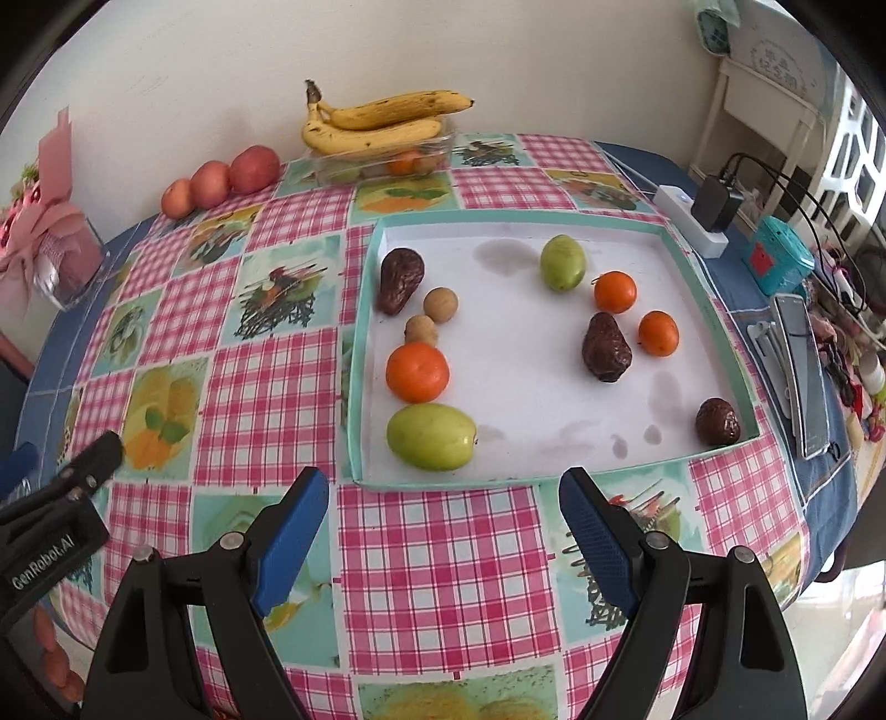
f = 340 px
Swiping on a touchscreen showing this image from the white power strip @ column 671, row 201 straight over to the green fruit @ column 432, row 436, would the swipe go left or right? left
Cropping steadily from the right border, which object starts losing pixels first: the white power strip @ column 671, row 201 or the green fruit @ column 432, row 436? the white power strip
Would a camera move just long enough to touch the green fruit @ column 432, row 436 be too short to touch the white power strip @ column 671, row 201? yes
